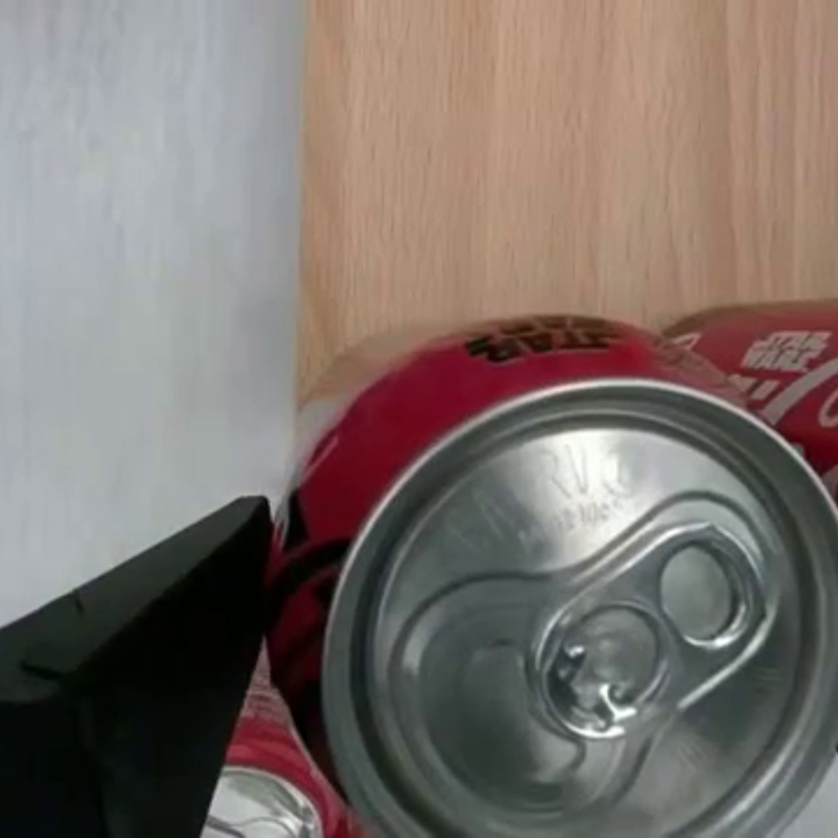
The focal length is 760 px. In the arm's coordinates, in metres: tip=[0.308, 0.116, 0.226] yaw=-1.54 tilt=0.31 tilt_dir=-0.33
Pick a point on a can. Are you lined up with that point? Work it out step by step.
Can: at (566, 636)
Where the gripper would land: (518, 548)
Error right in the picture ~ -0.003 m
Error up in the picture ~ 0.000 m
Picture right, in the arm's axes = (cos(yaw), sin(yaw)) = (cos(-1.54), sin(-1.54)) = (0.031, -1.000)
Picture up, in the arm's axes = (-sin(yaw), cos(yaw)) = (1.000, 0.031)
Move = error right * picture right + error up * picture up = -0.003 * (0.031, -1.000) + 0.000 * (1.000, 0.031) = (0.000, 0.003) m
New position = tip + move = (0.308, 0.116) + (0.000, 0.003) = (0.308, 0.119) m
Distance to move = sqrt(0.000**2 + 0.003**2) = 0.003 m
Lined up (within 0.02 m)? 0.003 < 0.02, so yes
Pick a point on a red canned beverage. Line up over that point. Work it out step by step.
Red canned beverage: at (275, 801)
Where the gripper would land: (518, 548)
Error right in the picture ~ -0.048 m
Error up in the picture ~ -0.101 m
Picture right, in the arm's axes = (cos(yaw), sin(yaw)) = (cos(-1.54), sin(-1.54)) = (0.031, -1.000)
Picture up, in the arm's axes = (-sin(yaw), cos(yaw)) = (1.000, 0.031)
Move = error right * picture right + error up * picture up = -0.048 * (0.031, -1.000) + (-0.101) * (1.000, 0.031) = (-0.102, 0.045) m
New position = tip + move = (0.308, 0.116) + (-0.102, 0.045) = (0.206, 0.161) m
Distance to move = sqrt((-0.102)**2 + 0.045**2) = 0.111 m
Lined up to begin with (within 0.02 m)? 0.111 >= 0.02, so no
